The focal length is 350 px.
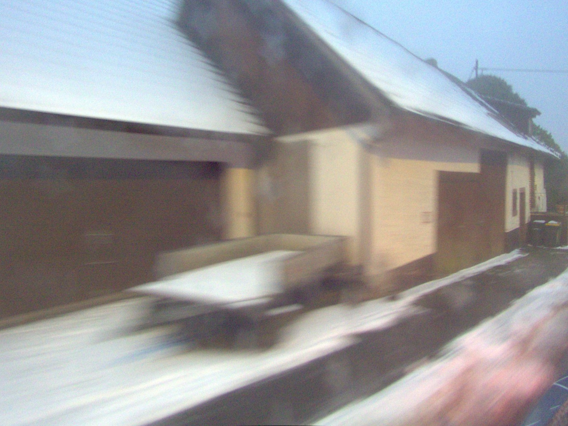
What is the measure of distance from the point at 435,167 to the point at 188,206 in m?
4.89

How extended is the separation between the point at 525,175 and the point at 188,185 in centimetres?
1304

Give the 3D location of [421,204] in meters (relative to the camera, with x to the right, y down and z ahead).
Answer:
(2.59, -0.16, 6.66)

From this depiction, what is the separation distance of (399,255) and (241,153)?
11.9ft

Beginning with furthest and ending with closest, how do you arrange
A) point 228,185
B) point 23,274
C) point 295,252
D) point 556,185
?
point 556,185 → point 228,185 → point 295,252 → point 23,274

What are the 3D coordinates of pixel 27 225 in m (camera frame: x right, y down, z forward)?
(-3.52, 0.17, 4.83)

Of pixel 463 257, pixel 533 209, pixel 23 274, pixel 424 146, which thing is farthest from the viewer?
pixel 533 209

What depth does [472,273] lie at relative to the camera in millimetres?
8053

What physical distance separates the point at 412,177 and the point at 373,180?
1.20m

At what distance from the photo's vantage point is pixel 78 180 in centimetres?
529

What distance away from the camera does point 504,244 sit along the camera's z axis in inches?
457

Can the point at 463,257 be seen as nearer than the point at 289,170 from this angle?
No

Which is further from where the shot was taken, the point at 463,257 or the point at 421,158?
the point at 463,257

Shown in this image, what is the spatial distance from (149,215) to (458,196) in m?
6.62

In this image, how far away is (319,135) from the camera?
6.26 metres

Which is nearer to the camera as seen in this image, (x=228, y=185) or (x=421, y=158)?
(x=421, y=158)

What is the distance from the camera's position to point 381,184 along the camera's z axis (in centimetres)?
558

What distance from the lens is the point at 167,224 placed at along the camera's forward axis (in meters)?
6.35

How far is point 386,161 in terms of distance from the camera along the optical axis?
5.66 metres

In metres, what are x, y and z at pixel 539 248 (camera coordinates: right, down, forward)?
(9.23, 1.24, 12.79)

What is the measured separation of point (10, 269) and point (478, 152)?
9.89 m

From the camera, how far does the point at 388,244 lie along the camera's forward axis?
19.1ft

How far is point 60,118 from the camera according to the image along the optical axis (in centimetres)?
470
